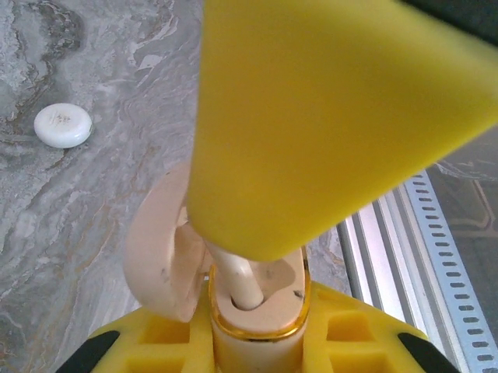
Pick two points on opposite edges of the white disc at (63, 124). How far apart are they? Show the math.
Actual size ~ 4.6 cm
Edges: (63, 102), (63, 148)
Size in the image = 148 - 102 = 46 px
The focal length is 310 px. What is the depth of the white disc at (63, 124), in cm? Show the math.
Distance = focal length * actual size / size in the image = 310 * 4.6 / 46 = 31.0 cm
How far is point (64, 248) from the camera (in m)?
0.254
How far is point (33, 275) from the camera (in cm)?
24.0
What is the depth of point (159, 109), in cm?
34.6
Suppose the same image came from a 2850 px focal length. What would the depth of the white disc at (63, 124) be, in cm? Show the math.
Distance = focal length * actual size / size in the image = 2850 * 4.6 / 46 = 285.0 cm
